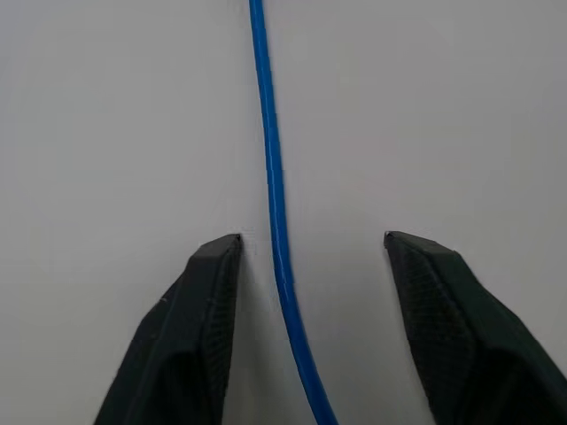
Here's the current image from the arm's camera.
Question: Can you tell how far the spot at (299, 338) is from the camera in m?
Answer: 0.092 meters.

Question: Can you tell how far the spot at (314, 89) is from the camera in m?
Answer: 0.126 meters.

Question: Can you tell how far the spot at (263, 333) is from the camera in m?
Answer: 0.095 meters.

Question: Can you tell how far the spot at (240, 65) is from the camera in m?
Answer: 0.126 meters.

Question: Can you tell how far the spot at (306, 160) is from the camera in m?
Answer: 0.114 meters.

